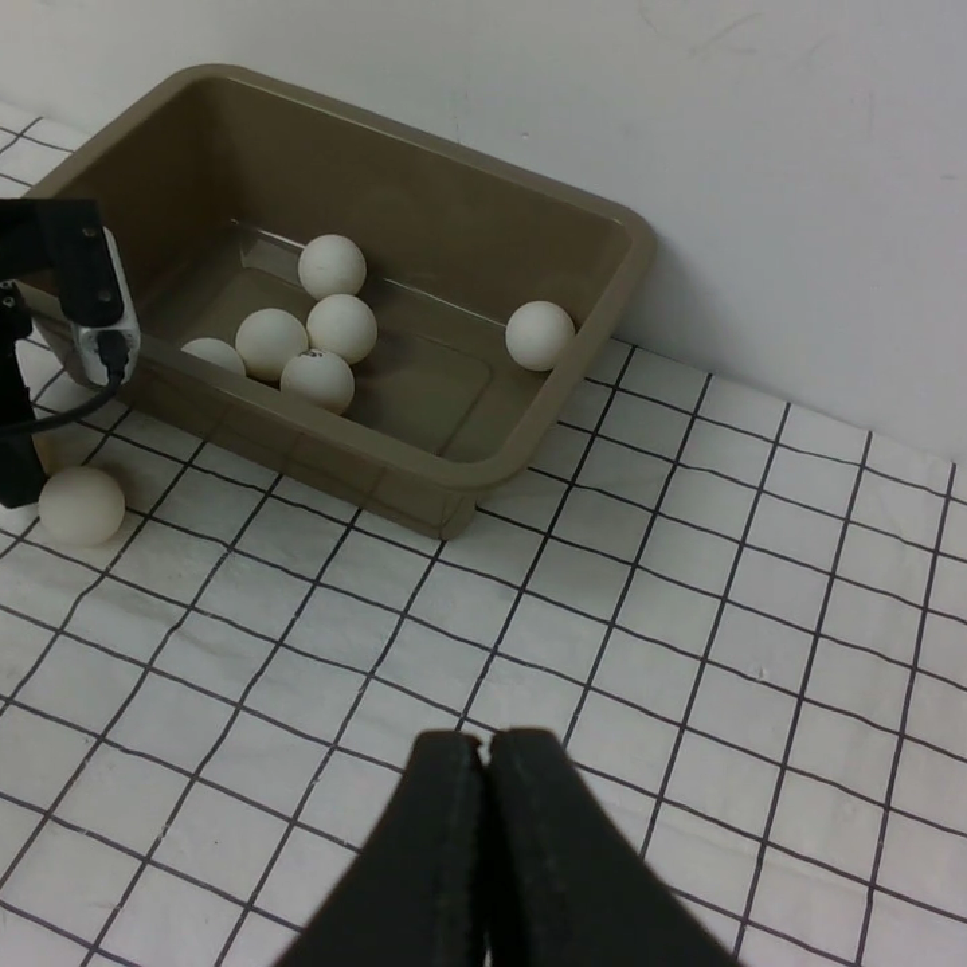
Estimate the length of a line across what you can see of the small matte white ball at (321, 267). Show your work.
Actual size ~ 3.9 cm
Edge pixels: (298, 267), (365, 267)
Size in pixels = 365 - 298 = 67 px
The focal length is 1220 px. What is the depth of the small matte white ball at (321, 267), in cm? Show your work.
Distance = focal length * actual size / size in pixels = 1220 * 3.9 / 67 = 71.0 cm
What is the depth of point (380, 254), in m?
0.745
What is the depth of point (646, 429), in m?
0.690
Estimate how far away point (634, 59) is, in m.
0.607
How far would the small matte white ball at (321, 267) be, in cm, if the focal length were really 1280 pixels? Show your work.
Distance = focal length * actual size / size in pixels = 1280 * 3.9 / 67 = 74.5 cm
